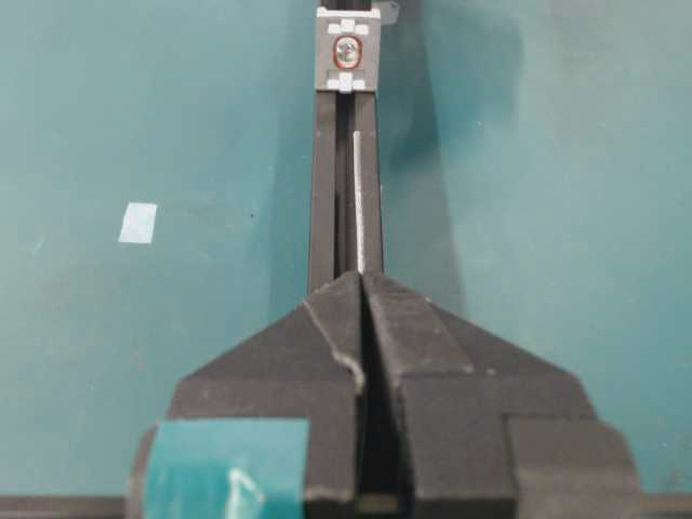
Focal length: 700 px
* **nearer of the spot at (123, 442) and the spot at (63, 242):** spot at (123, 442)
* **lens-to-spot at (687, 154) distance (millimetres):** 268
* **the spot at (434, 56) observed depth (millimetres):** 299
